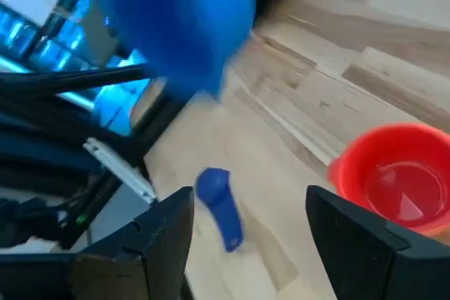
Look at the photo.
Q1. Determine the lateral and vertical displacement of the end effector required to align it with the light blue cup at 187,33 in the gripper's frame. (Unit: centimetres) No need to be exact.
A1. left by 3 / up by 6

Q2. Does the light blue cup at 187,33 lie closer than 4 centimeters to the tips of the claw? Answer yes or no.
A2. no

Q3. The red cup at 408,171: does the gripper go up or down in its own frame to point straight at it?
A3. down

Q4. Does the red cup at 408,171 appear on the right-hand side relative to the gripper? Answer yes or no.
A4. yes

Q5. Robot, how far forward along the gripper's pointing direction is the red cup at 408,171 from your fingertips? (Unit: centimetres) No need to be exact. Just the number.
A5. 10

